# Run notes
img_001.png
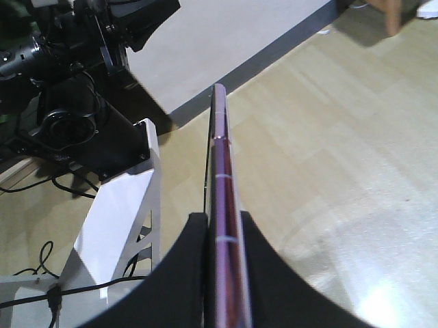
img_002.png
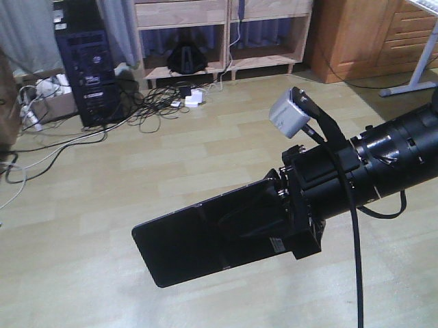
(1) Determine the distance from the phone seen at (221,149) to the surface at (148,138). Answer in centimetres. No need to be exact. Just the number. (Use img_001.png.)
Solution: 45
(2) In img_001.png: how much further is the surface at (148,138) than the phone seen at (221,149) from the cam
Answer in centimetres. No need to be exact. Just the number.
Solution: 43
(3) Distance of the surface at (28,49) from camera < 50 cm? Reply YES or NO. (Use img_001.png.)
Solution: YES
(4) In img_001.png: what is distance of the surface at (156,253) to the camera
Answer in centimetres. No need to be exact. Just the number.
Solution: 56
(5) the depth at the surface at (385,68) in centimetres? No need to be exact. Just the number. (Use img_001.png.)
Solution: 139
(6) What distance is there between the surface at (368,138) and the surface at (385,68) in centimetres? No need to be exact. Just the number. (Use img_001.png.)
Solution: 35
